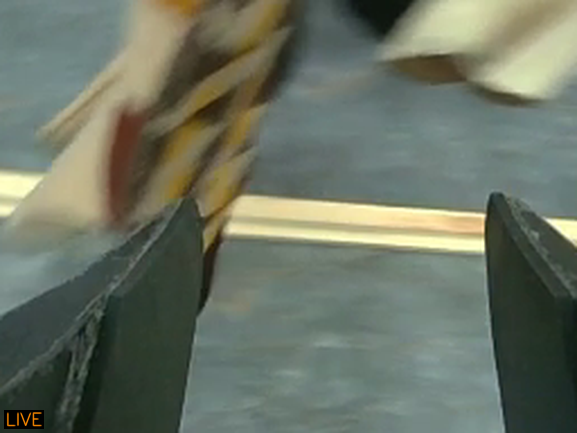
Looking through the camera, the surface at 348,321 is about 51 centimetres away.
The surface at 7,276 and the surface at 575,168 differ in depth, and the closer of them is the surface at 7,276.
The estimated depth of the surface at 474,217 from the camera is 51 centimetres.
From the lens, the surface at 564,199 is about 58 centimetres away.
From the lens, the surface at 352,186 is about 55 centimetres away.
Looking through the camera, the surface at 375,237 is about 52 centimetres away.
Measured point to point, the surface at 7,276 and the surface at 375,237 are 20 centimetres apart.
